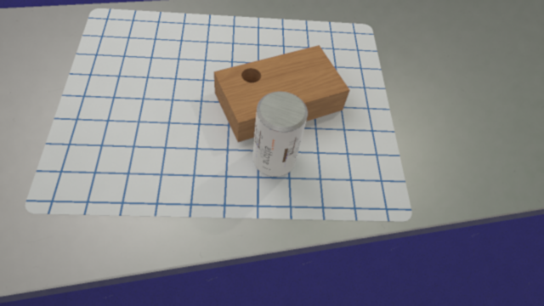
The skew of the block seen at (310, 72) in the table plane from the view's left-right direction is 24°.
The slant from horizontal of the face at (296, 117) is 1°.
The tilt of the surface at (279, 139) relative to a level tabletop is 90°.
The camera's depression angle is 57°.
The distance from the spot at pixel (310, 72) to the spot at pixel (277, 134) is 7.4 in.
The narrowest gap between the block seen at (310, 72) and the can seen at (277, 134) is 0.6 in.
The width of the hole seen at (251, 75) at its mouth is 1.2 in.
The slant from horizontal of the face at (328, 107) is 90°.
